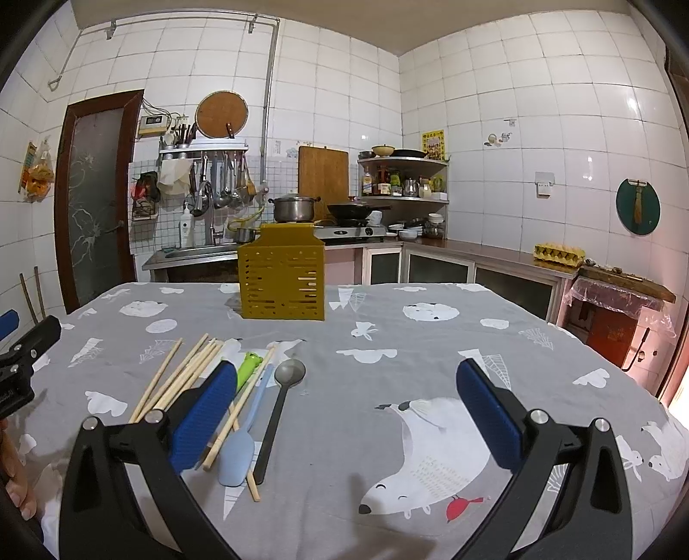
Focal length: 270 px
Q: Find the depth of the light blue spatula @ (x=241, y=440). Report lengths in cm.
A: 18.6 cm.
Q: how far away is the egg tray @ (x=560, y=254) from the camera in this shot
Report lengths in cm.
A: 109.5 cm.
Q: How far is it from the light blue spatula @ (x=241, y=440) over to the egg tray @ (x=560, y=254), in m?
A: 1.586 m.
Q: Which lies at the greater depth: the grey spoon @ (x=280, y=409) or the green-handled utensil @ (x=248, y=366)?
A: The green-handled utensil.
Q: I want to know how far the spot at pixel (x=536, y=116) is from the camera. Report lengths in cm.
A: 119.1 cm.
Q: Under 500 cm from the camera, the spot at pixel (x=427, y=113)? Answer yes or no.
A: Yes.
